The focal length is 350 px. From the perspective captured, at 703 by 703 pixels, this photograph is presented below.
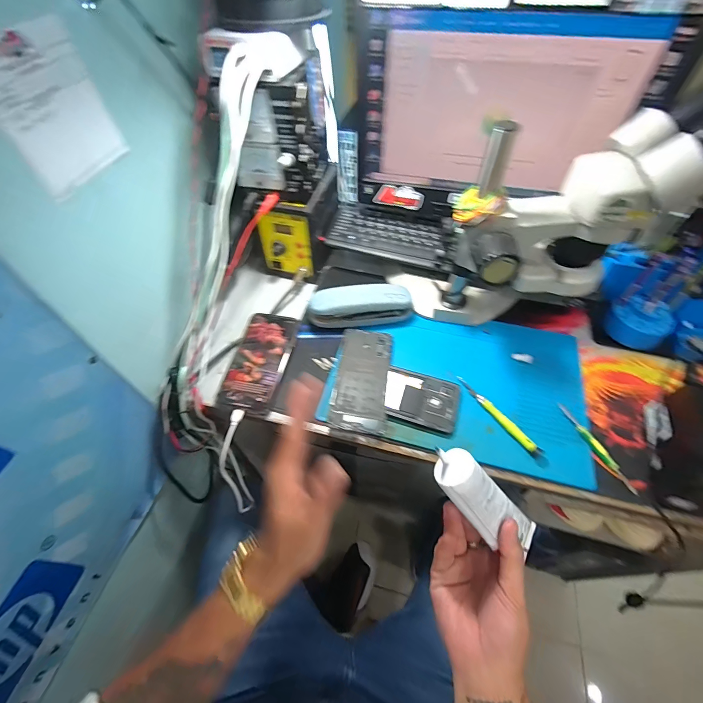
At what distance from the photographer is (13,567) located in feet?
1.095

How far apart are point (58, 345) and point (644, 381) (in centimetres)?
69.6

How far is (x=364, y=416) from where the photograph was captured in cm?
44.7

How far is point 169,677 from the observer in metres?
0.306

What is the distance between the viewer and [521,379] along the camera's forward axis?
0.483 m

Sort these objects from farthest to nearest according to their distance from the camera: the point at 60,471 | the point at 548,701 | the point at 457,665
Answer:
the point at 548,701 → the point at 60,471 → the point at 457,665

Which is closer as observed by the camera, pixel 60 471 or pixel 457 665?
pixel 457 665

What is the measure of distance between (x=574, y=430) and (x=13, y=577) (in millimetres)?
625

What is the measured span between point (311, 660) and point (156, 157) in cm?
62.4

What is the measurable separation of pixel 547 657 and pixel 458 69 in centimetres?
123.3

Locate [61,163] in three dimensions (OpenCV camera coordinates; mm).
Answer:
(-260, -169, 310)

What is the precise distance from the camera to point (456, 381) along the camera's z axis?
0.478 meters

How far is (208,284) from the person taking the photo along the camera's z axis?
421 millimetres

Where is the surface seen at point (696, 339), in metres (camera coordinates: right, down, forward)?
(0.479, -0.016, 0.480)

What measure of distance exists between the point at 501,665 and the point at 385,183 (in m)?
0.588

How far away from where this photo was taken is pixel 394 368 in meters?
0.488

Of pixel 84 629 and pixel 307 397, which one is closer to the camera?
pixel 307 397

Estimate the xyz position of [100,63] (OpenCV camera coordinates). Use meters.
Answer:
(-0.231, -0.265, 0.318)

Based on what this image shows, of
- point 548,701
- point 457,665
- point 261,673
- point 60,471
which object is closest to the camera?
point 457,665

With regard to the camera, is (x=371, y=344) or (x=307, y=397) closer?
(x=307, y=397)

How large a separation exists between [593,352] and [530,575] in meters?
0.746

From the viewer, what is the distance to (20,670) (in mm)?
359

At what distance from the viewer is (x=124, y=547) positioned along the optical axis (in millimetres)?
473
